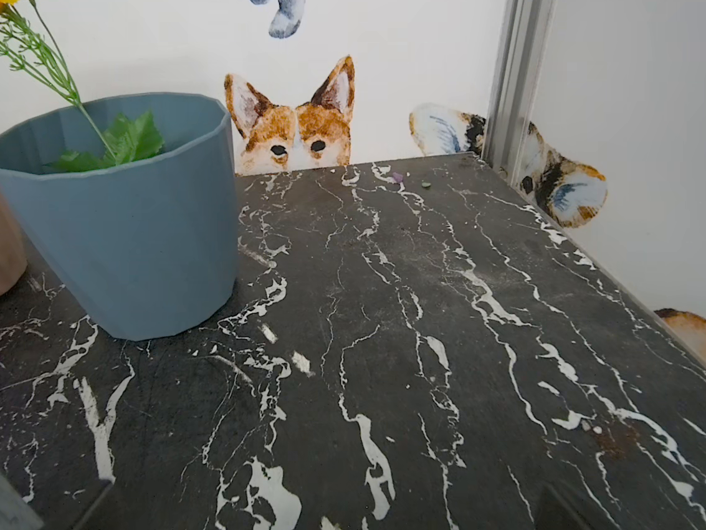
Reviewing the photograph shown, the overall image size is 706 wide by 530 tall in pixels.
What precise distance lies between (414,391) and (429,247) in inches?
5.58

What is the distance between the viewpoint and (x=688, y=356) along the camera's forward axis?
0.269m

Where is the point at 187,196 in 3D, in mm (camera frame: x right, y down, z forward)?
(-92, -36, 227)

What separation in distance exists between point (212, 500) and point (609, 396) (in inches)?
8.72

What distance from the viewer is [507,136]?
20.16 inches

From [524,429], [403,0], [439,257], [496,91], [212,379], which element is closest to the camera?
[524,429]

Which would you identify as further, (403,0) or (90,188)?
(403,0)

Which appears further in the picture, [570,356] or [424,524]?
[570,356]

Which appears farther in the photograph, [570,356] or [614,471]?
[570,356]

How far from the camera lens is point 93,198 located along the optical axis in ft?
0.659

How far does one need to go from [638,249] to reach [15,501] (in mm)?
441

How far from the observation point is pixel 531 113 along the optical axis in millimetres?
492

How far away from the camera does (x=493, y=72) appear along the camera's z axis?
0.494m

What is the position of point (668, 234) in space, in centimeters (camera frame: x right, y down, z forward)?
(25.0, -2.3, 34.8)

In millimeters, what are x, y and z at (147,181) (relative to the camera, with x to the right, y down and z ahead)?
(-105, -40, 207)

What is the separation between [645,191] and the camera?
1.195 feet

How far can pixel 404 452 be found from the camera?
221 millimetres

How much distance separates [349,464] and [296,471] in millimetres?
27

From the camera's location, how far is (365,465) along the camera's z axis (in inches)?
8.46

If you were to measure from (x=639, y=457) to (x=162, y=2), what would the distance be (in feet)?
1.654

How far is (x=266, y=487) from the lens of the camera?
205mm

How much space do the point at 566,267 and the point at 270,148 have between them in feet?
1.105

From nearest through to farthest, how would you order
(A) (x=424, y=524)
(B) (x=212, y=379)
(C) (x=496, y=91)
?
(A) (x=424, y=524) < (B) (x=212, y=379) < (C) (x=496, y=91)
